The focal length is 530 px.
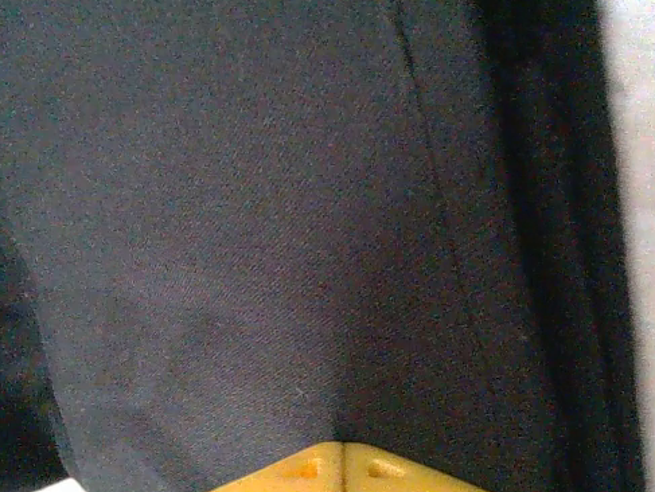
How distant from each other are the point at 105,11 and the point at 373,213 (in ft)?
0.249

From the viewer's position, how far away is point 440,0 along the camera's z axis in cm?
6.5

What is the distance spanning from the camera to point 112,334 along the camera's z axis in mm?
162

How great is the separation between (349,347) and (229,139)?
0.146ft

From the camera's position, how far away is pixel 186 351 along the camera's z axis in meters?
0.133

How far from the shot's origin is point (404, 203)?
7.9 centimetres

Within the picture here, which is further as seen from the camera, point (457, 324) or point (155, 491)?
point (155, 491)

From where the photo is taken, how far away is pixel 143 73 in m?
0.112

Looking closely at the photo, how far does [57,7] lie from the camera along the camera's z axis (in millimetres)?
125

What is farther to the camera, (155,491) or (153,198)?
(155,491)

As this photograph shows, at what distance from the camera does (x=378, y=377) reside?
0.296 ft

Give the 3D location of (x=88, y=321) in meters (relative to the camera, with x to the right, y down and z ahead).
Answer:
(-0.078, 0.025, 0.171)

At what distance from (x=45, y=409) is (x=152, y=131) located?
0.534ft

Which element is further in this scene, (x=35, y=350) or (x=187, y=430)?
(x=35, y=350)

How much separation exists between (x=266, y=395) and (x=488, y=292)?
5.9 cm

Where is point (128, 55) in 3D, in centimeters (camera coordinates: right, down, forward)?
(-4.2, -4.0, 11.3)

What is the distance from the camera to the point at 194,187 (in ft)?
0.367

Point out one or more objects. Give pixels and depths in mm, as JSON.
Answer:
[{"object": "black cloth", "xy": [246, 211], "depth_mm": 102}]
